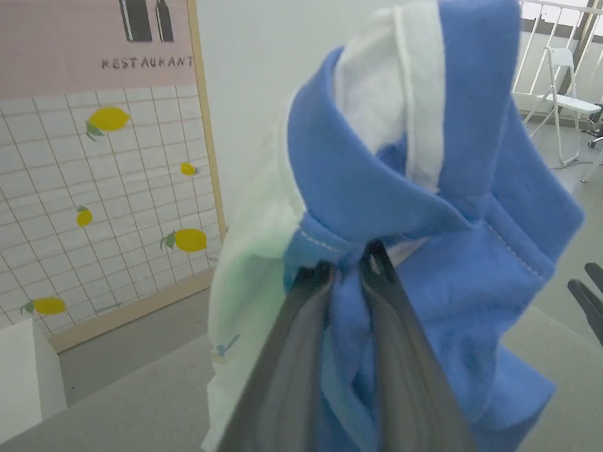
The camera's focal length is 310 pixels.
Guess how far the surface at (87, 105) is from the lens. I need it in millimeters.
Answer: 607
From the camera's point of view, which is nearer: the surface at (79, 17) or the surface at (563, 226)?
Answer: surface at (563, 226)
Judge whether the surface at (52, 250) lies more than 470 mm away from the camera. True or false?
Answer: true
